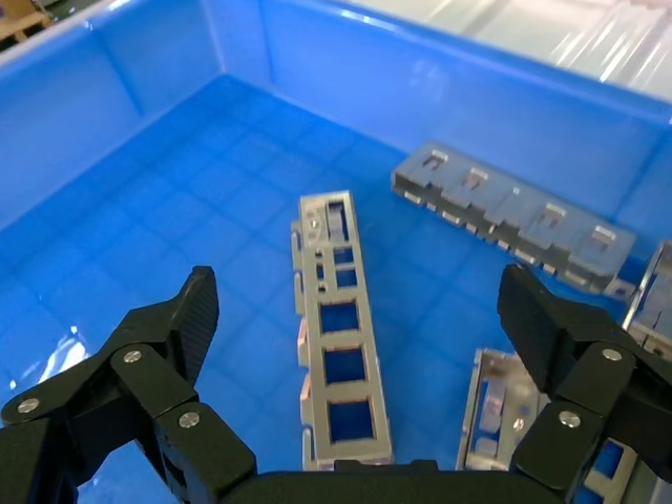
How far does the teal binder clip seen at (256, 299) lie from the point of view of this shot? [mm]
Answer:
Can't see any teal binder clip
Give a pixel on the blue bin, and its distance along the optical axis in mm.
Answer:
(74, 135), 273 mm
Quick one: depth of the spot at (342, 483)? [mm]
Answer:
70 mm
